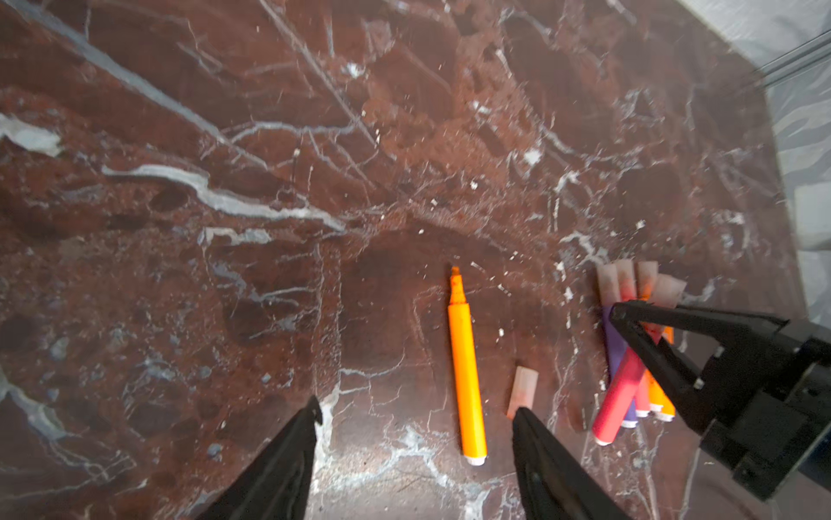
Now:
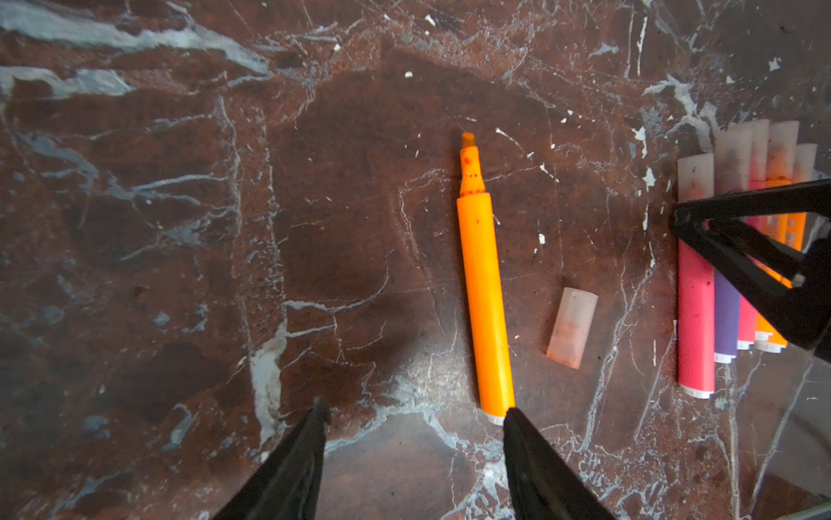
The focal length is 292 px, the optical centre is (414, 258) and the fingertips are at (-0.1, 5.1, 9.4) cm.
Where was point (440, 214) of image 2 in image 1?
[437, 314]
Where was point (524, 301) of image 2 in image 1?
[491, 375]
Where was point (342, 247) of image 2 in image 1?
[377, 334]
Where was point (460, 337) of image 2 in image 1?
[449, 399]
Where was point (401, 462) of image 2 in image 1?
[407, 495]
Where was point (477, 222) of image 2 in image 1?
[460, 321]
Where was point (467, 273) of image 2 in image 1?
[454, 354]
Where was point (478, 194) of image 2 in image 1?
[461, 304]
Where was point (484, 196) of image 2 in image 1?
[465, 306]
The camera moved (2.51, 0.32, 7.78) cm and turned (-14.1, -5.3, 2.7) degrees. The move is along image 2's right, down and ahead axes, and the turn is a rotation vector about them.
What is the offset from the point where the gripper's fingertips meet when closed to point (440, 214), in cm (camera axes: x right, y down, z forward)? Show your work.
In image 1: (437, 314)
Lens distortion: small, but non-square pixels can throw off triangulation
Depth by eye ~ 13.4 cm
Right of the camera = (x - centre x) * depth / focal length = (440 - 414) * 13.4 / 292 = 1.2 cm
Down from the camera = (y - centre y) * depth / focal length = (214 - 258) * 13.4 / 292 = -2.0 cm
From the fingertips = (right, down, depth) - fingertips = (1.2, -2.0, 13.4) - (-0.1, 5.1, 9.4) = (1.3, -7.1, 4.0) cm
Would the fingertips close on that exact spot? no
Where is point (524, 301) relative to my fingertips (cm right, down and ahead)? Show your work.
In image 1: (491, 375)
Lens distortion: small
With the camera's turn undone = (491, 375) rotated by (14.1, 5.3, -2.7) degrees = (519, 296)
Shift in x = 519 - 524 = -5 px, too small to triangulate
Depth by eye ~ 14.8 cm
Right of the camera ~ 5.6 cm
Down from the camera ~ 2.0 cm
From the fingertips = (right, down, depth) - fingertips = (5.6, 2.0, 14.8) - (-0.1, 5.1, 9.4) = (5.7, -3.1, 5.4) cm
Would the fingertips close on that exact spot? no
